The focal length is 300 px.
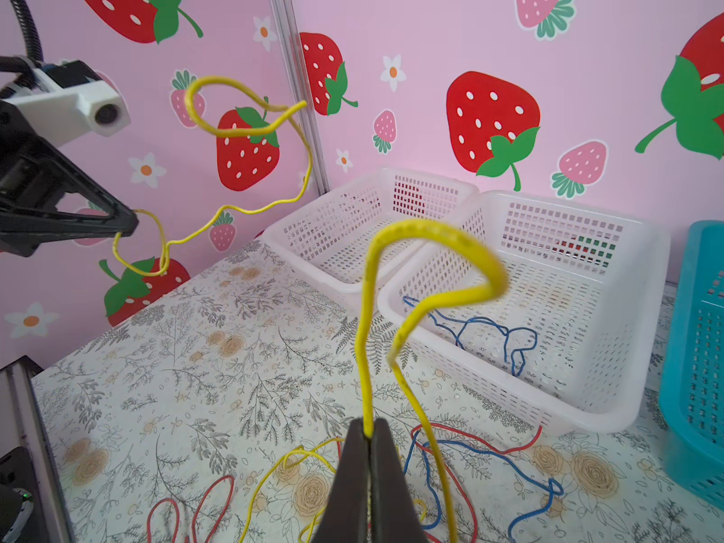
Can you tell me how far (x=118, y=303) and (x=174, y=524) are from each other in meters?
0.476

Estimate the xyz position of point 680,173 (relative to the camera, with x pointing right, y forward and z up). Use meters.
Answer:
(0.454, 0.415, 0.130)

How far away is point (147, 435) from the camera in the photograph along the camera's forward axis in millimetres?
413

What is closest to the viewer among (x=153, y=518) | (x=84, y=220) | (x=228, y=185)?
(x=84, y=220)

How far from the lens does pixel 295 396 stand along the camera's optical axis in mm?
422

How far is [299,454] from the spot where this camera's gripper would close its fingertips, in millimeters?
317

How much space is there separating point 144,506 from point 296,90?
2.667ft

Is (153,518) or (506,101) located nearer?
(153,518)

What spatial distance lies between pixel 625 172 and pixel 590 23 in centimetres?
20.7

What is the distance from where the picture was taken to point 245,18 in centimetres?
65.7

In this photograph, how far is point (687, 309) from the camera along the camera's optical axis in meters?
0.298

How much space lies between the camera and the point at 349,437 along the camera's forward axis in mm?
84

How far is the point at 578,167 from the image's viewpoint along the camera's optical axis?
49.5 cm

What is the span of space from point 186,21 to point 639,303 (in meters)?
0.843

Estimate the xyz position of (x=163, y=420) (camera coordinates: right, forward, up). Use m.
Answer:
(-0.269, 0.426, -0.189)

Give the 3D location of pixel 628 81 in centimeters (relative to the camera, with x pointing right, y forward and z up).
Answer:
(37.2, 40.5, 24.8)

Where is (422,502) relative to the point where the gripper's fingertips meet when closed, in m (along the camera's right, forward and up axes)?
(0.059, 0.213, -0.169)

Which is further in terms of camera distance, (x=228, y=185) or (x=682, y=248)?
(x=228, y=185)

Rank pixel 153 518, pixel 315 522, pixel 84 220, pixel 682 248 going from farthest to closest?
pixel 682 248 → pixel 153 518 → pixel 315 522 → pixel 84 220

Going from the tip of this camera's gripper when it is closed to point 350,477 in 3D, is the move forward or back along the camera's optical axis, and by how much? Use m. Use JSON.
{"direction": "back", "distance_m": 0.025}

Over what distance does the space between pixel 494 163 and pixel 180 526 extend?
68.4cm

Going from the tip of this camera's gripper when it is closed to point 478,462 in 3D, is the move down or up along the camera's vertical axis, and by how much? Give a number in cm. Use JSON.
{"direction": "down", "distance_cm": 14.3}

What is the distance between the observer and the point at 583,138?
1.548 ft

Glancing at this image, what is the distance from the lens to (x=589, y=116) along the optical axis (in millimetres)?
452

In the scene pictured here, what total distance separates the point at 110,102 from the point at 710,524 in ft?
2.031

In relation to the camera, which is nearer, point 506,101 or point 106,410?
point 106,410

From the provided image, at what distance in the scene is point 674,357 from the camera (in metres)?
0.264
